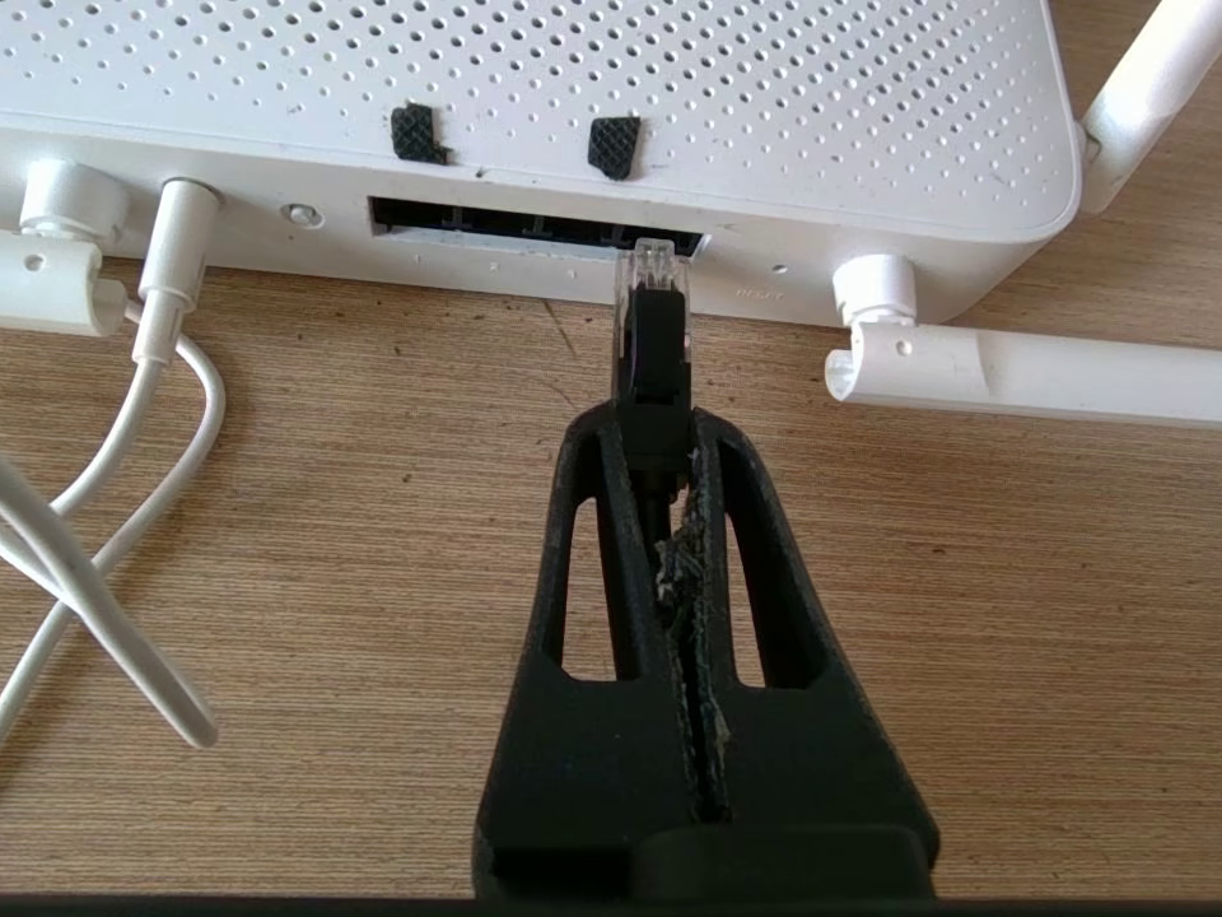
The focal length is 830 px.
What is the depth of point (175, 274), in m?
0.136
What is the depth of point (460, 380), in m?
0.163
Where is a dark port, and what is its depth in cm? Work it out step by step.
Position in the image: (397, 214)
Edges: (372, 214), (701, 239)
Apparent size = √((701 − 372)² + (239 − 214)²) = 330 px
Actual size ≈ 6.1 cm
Depth = focal length × actual size ÷ apparent size = 830 × 6.1 ÷ 330 = 15.3 cm
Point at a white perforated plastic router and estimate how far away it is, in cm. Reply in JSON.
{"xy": [862, 129], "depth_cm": 15.1}
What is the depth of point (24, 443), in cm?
14.7
